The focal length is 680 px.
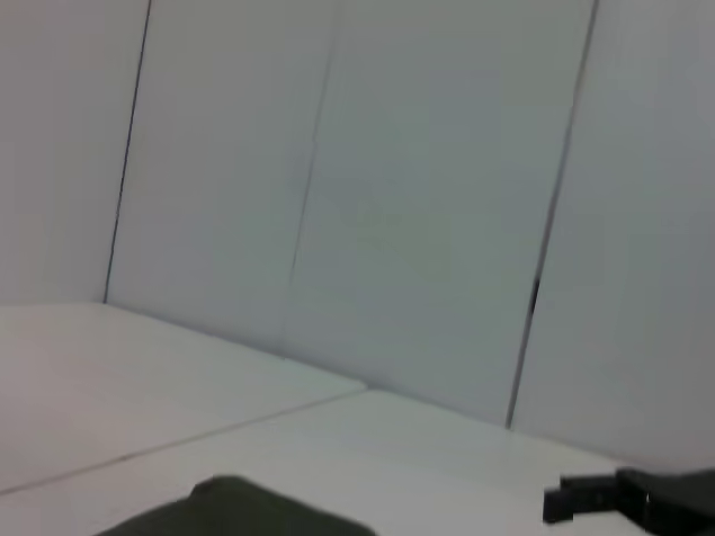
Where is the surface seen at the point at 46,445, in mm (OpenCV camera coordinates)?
(-261, 149, 577)

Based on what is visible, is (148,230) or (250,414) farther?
(148,230)

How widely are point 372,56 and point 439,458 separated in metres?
0.577

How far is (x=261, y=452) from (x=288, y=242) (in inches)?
18.29

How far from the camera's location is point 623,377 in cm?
83.8

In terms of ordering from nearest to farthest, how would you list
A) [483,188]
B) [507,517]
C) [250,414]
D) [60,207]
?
1. [507,517]
2. [250,414]
3. [483,188]
4. [60,207]

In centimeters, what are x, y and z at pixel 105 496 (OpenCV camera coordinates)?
(-18.5, 16.8, 50.5)

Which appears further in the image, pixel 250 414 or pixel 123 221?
pixel 123 221

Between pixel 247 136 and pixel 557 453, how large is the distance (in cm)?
65.6

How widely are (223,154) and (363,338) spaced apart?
383 mm

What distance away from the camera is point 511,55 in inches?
35.29

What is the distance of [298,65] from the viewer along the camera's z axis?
1.052 metres

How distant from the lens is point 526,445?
2.735ft

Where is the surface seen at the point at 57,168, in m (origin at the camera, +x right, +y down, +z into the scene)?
(-0.478, -0.159, 1.100)

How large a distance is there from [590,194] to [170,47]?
0.735 metres

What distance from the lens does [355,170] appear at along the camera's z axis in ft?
3.298

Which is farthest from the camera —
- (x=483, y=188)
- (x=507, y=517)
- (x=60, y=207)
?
(x=60, y=207)

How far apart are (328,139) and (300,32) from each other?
0.174m

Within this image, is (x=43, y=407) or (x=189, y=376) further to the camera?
(x=189, y=376)

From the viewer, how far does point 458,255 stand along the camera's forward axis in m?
0.931

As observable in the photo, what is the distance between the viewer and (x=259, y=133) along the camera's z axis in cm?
108.3

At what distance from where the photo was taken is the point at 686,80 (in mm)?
801

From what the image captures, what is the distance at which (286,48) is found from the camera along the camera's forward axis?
106.2cm
